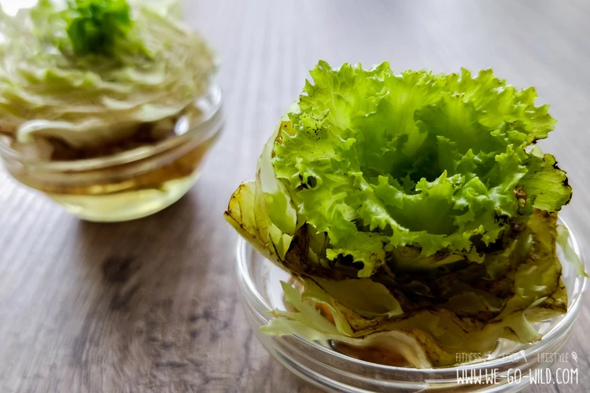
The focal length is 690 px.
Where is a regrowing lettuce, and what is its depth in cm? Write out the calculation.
Location: (411, 212)
Endpoints: (256, 174), (580, 269)
Size in pixels = √((580 - 256)² + (269 - 174)²) = 338 px
Real size ≈ 9.0 cm
Depth = focal length · real size / size in pixels = 690 · 9.0 / 338 = 18.4 cm
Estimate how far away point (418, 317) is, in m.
0.182
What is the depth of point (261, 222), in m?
0.195
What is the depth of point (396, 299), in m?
0.182
